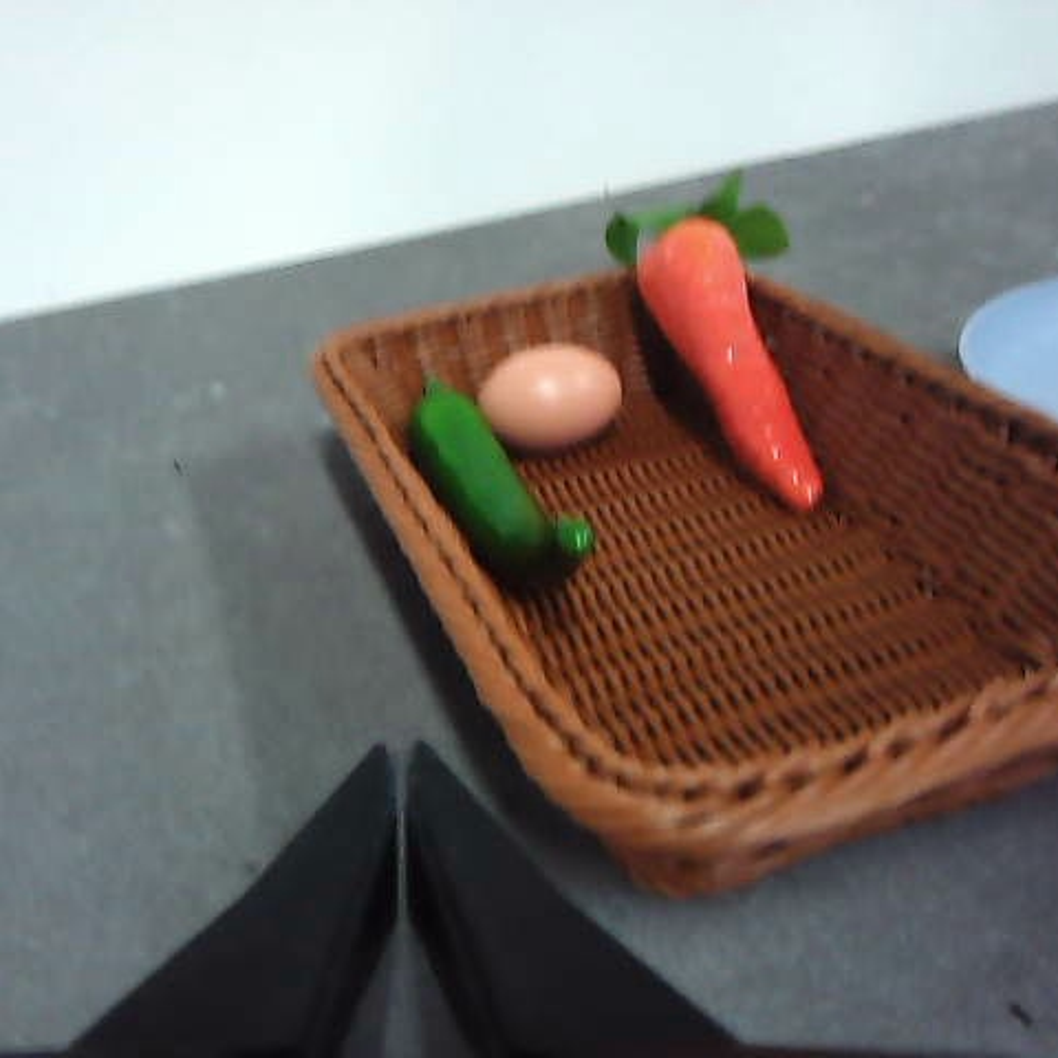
How broad is the egg near 549,397? -> 5.7 cm
